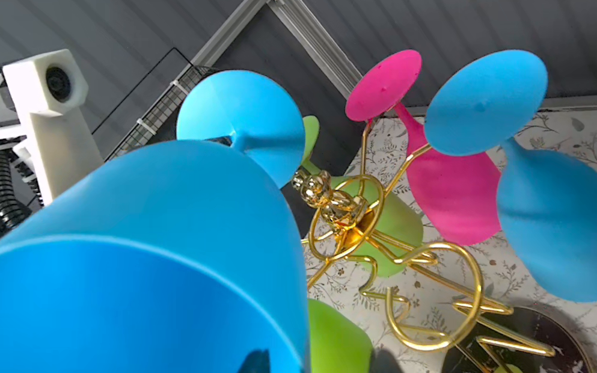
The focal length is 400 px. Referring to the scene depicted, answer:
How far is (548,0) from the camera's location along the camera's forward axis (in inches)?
19.41

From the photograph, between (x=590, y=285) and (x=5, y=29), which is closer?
(x=590, y=285)

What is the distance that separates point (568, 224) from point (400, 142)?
0.574 m

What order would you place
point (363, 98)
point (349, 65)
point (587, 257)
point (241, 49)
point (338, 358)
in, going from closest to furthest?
1. point (587, 257)
2. point (363, 98)
3. point (338, 358)
4. point (241, 49)
5. point (349, 65)

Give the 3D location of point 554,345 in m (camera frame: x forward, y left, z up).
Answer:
(0.402, -0.253, -0.144)

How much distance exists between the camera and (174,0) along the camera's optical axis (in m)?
0.738

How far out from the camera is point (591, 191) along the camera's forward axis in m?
0.251

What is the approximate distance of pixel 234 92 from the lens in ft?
0.746

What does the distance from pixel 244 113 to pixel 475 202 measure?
0.232 meters

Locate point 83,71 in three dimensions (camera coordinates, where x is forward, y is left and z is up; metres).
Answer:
(0.684, 0.359, 0.184)

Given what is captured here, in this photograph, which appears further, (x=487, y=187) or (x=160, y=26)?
(x=160, y=26)

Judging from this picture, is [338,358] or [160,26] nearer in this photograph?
[338,358]

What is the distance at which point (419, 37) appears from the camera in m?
0.703

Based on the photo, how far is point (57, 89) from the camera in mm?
239

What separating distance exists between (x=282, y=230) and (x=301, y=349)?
31 mm

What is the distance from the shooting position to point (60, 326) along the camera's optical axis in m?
0.124

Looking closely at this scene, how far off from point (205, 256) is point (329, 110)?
87.8 centimetres

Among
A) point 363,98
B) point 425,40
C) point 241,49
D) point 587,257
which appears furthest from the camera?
point 241,49

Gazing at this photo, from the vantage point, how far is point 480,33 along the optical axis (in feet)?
1.994

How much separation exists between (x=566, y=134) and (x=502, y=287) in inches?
9.06

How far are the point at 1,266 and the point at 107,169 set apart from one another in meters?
0.031

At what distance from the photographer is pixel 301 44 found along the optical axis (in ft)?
2.873

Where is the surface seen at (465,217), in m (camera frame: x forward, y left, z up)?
(0.362, -0.151, -0.025)
